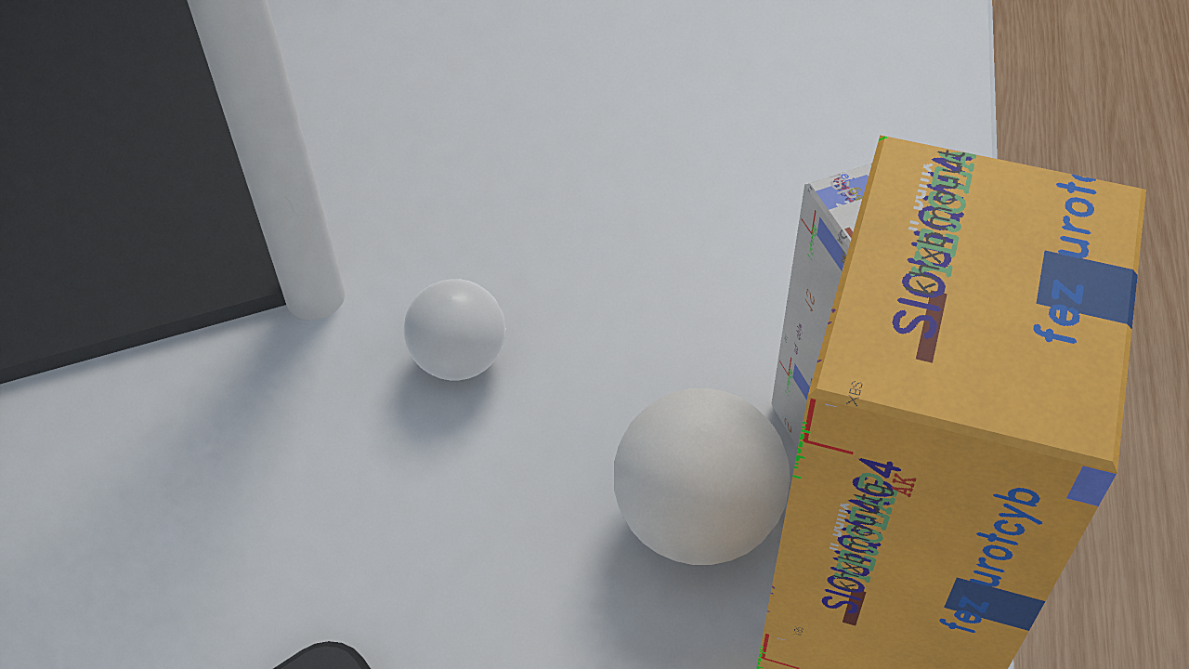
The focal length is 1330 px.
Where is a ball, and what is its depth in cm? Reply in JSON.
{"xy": [454, 329], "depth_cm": 34.8}
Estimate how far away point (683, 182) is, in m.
0.41
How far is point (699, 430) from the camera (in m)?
0.31
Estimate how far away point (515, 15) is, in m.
0.46
